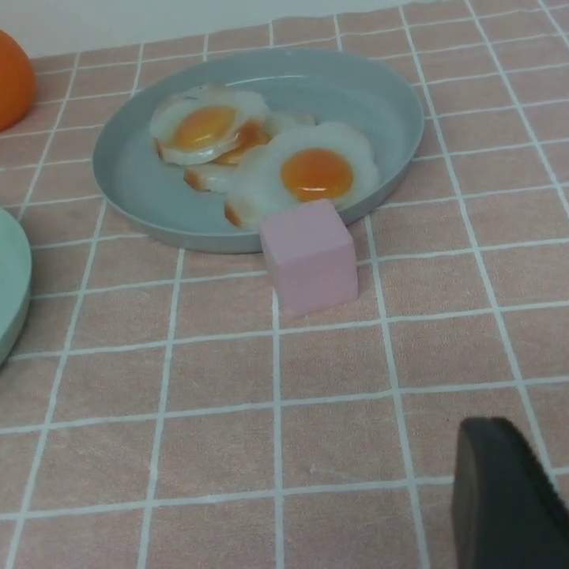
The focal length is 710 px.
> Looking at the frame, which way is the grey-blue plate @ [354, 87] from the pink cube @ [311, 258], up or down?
up
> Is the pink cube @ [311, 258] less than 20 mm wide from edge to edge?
No.
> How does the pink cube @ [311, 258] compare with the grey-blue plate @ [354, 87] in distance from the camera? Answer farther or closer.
closer
